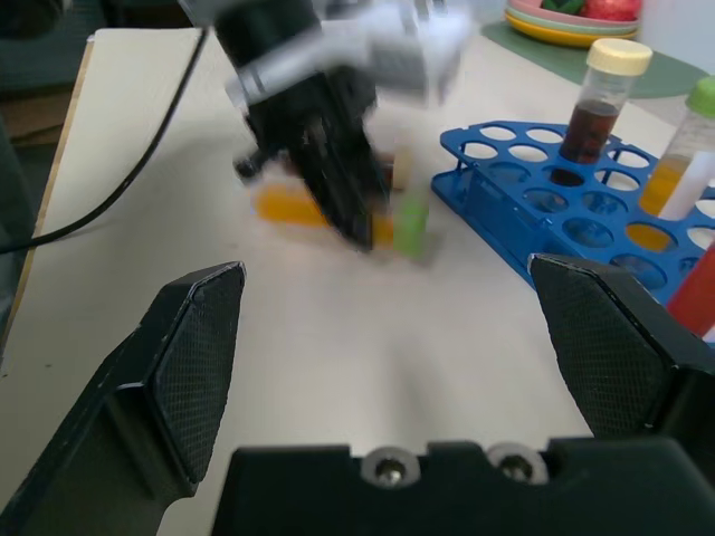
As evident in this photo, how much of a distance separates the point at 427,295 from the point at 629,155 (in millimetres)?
222

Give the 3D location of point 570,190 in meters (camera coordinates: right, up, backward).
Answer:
(0.137, 0.048, -0.276)

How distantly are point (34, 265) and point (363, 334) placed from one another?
0.207 m

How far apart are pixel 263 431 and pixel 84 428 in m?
0.150

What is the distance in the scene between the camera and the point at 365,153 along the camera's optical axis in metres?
0.259

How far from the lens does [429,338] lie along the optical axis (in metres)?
0.238

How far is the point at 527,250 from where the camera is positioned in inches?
10.65

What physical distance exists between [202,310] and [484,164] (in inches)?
10.16

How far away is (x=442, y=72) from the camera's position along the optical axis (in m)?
0.178

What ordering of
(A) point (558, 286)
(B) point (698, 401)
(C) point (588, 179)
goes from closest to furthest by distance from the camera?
(B) point (698, 401)
(A) point (558, 286)
(C) point (588, 179)

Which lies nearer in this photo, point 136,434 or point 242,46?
point 136,434

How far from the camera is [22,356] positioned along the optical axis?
8.57 inches

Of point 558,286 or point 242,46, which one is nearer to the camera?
point 558,286

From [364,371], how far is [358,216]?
0.088 metres

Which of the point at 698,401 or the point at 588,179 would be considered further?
the point at 588,179

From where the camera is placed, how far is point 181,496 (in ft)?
0.235

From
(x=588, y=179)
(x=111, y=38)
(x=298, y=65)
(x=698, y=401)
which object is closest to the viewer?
(x=698, y=401)

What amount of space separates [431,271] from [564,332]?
0.190m

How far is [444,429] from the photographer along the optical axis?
0.200m

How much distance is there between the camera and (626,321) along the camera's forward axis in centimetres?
6.8

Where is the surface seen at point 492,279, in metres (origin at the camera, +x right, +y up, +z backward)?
(0.087, -0.008, -0.276)

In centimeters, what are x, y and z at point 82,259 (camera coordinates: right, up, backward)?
(-16.7, 0.5, -27.1)

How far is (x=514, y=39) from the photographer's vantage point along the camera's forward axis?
2.153 ft
